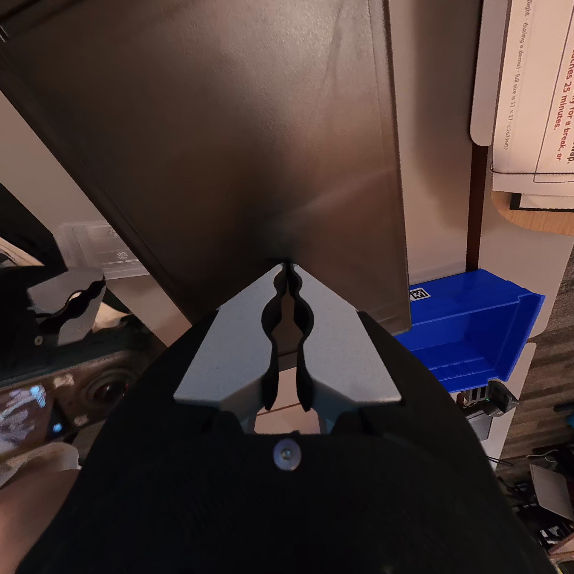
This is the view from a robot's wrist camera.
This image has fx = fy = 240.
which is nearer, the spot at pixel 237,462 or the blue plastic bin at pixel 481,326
The spot at pixel 237,462
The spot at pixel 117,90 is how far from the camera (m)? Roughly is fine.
0.10 meters
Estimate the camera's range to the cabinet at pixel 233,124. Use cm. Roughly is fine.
11 centimeters
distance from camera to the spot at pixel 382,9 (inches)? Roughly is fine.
4 inches
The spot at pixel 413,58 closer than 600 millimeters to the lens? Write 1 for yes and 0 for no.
1
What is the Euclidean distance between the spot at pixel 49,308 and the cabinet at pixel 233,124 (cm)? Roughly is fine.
18 centimeters
